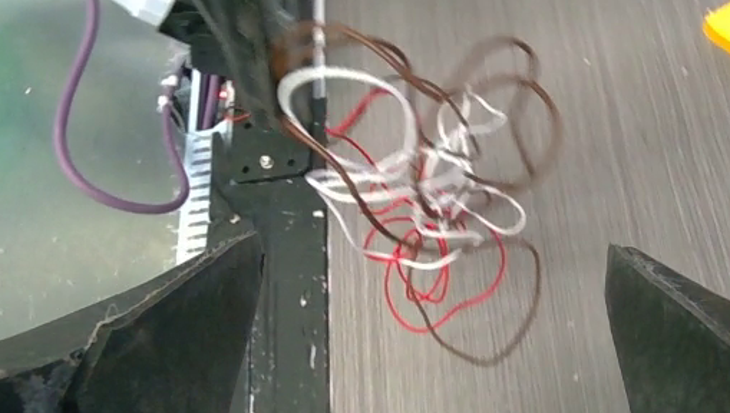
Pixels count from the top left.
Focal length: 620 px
Query: Depth reading at the point at (538,36) (cm)?
Result: It's roughly 48.7 cm from the lens.
Query: Range to the point at (716,122) (cm)?
Result: I'd say 42.0 cm.
Query: How far into the scene is the point at (190,136), counting from the camera (cm)?
Result: About 56.2 cm.
Query: How far from the camera would you say the point at (307,340) is (cm)?
Result: It's roughly 47.1 cm from the lens.
Query: Give me the depth of the point at (700,169). [cm]
Result: Approximately 41.4 cm.
Query: Depth estimate for the point at (359,237), please. [cm]
Result: 48.4 cm or so.
Query: Depth estimate for the point at (185,56), please. [cm]
Result: Approximately 59.3 cm.
